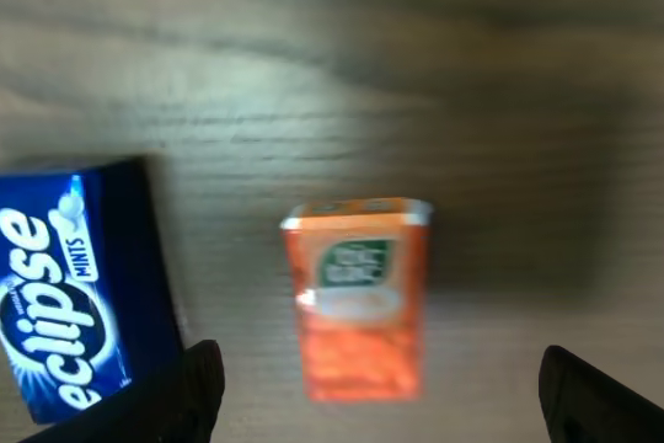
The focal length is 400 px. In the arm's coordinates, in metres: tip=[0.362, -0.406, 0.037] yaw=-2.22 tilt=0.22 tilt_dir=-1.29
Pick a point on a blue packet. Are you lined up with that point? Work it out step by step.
Blue packet: pixel (62, 295)
Spot straight below the gripper: (367, 315)
Gap right in the image ≈ -0.085 m
Gap up in the image ≈ 0.011 m
Image right, in the arm's axes = (cos(yaw), sin(yaw)) = (cos(-2.22), sin(-2.22)) = (-0.605, -0.797)
Image up, in the arm's axes = (-sin(yaw), cos(yaw)) = (0.797, -0.605)
Move = gap right · image right + gap up · image up = -0.085 · (-0.605, -0.797) + 0.011 · (0.797, -0.605) = (0.060, 0.061) m
Target = tip + move = (0.362, -0.406) + (0.060, 0.061) = (0.422, -0.345) m
Length of the move = √(0.060² + 0.061²) = 0.086 m
Lined up (within 0.02 m)? 0.086 ≥ 0.02, so no
